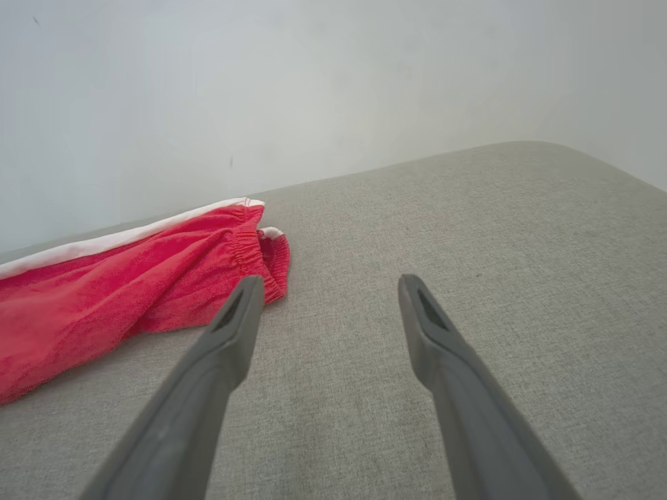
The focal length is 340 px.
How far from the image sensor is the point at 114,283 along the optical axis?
0.231m

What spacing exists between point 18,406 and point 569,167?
49.5cm

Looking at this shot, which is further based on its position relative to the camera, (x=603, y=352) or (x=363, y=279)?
(x=363, y=279)

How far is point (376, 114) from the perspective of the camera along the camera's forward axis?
20.80 inches

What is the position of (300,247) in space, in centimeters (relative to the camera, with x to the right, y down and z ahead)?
(-2.7, -0.2, 28.5)

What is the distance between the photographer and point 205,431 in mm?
68

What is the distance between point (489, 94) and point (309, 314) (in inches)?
19.46

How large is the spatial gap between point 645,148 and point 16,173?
1089mm

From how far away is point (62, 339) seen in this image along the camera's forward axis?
198mm

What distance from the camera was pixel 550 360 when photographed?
6.73 inches

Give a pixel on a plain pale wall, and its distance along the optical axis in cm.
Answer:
(315,83), 49.9 cm

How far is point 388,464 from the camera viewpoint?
0.147 m

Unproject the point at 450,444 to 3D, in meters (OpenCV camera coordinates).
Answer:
(0.024, 0.041, 0.070)

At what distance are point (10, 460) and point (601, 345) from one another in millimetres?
321

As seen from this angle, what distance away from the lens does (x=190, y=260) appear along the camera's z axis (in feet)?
0.727

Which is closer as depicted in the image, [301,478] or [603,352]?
[301,478]

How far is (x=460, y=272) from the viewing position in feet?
0.754

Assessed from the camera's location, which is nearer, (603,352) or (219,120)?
(603,352)
